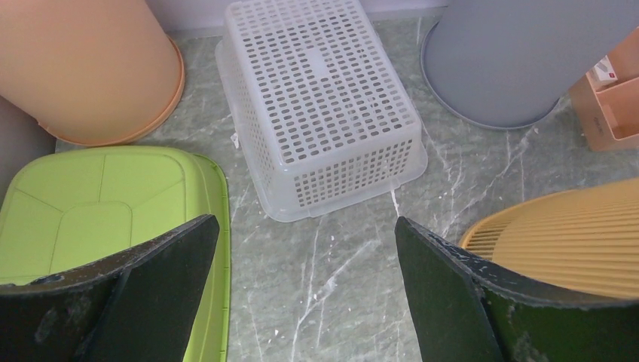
Estimate depth: point [469, 41]. -> That's 17.5 inches.
Which sits closer to the camera, point [493, 48] or point [470, 326], in this frame? -> Should be point [470, 326].
What's farther from the viewpoint: point [495, 167] or point [548, 321]? -> Farther: point [495, 167]
distance point [470, 326] and point [493, 48] -> They're about 17.5 inches apart.
Is point [267, 330] less than 10 inches from the camera? -> nope
In this picture, how far from the camera is point [227, 28]? -> 18.2 inches or so.
